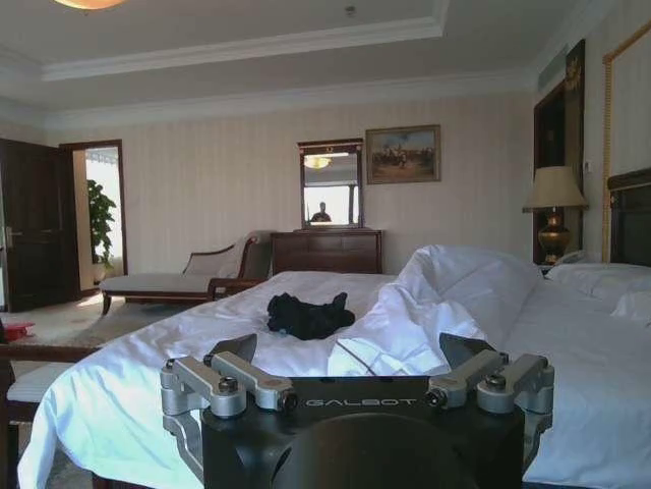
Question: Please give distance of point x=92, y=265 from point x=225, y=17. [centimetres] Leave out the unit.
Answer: 398

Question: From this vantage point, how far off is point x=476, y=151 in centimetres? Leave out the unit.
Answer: 415

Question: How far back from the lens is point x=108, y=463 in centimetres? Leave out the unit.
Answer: 93

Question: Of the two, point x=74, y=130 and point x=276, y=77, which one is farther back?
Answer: point x=74, y=130

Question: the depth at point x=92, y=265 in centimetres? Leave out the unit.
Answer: 551

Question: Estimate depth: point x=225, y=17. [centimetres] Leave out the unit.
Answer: 311

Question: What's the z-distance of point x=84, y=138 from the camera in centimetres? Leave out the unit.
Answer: 500

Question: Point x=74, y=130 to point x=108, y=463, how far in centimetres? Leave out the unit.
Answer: 528

